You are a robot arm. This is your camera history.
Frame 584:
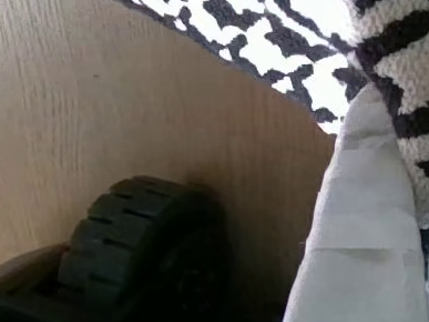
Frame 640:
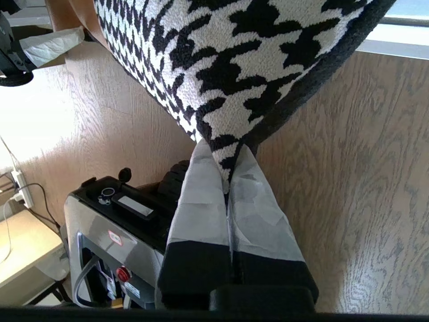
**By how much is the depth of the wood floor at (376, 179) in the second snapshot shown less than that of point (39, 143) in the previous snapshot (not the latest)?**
19.8 cm

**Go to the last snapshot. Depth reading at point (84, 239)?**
55.1 cm

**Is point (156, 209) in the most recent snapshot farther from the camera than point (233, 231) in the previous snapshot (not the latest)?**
No

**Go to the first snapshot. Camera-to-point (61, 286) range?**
51.4 cm

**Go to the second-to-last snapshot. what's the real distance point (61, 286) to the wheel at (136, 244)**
6.1 cm

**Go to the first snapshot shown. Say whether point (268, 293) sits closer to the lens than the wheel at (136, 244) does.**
No

